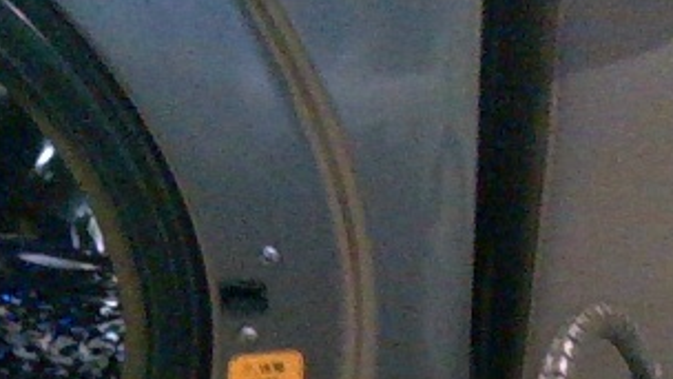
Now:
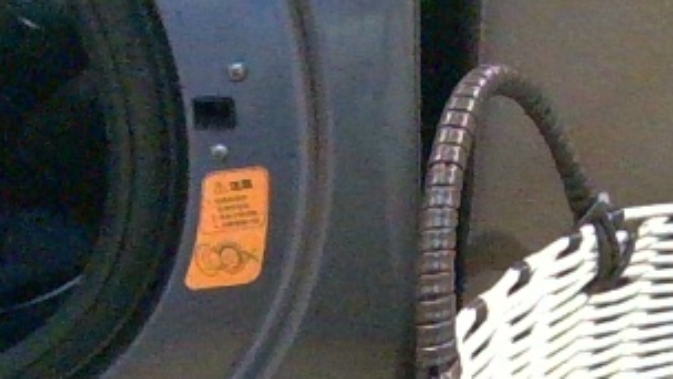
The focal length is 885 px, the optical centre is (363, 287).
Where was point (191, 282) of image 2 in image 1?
out of view
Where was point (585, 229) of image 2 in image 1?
out of view
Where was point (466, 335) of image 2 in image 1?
out of view
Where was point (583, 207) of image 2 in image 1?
out of view
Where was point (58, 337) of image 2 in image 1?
out of view
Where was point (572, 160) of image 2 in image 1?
out of view
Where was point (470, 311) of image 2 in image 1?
out of view
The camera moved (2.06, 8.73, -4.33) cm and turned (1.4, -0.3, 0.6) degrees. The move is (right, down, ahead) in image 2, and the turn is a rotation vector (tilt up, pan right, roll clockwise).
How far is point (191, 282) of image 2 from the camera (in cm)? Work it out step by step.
Match in image 1: out of view, so can't triangulate
Estimated depth ≈ 42.3 cm
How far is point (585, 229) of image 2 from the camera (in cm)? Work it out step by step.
Match in image 1: out of view, so can't triangulate
Estimated depth ≈ 35.3 cm
